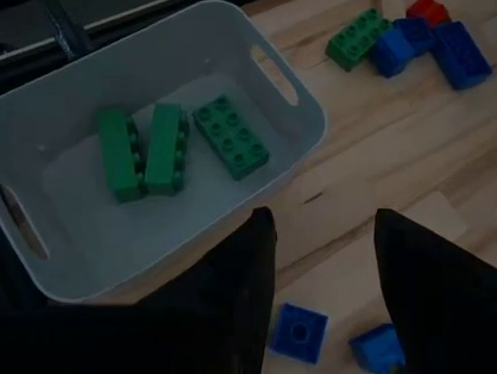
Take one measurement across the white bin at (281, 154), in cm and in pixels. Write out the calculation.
Actual size: about 14.7 cm
Opposite edges: (103, 49), (192, 238)
Size in pixels = sqrt((192 - 103)^2 + (238 - 49)^2) = 209 px
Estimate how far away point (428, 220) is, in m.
0.327
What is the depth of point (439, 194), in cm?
33.7
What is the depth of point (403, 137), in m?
0.354
